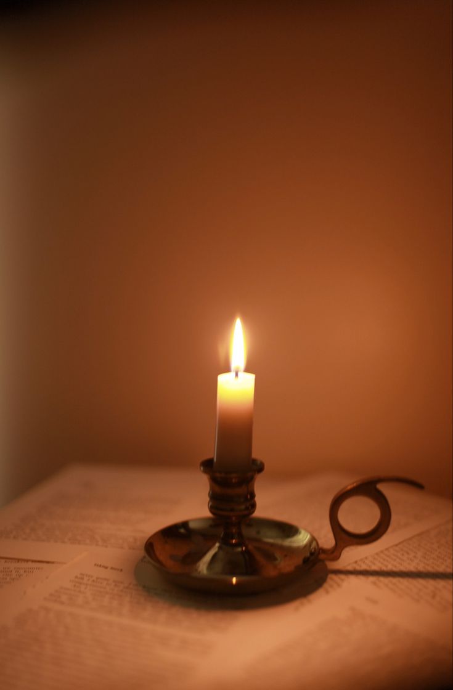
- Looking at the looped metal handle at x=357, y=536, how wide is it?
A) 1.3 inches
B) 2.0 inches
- A)
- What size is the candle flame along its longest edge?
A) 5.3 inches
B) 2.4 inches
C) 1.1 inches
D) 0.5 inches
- C)
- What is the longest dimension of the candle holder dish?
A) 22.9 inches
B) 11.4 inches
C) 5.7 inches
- C)
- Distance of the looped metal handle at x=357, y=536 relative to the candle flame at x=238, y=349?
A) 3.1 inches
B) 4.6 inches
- B)
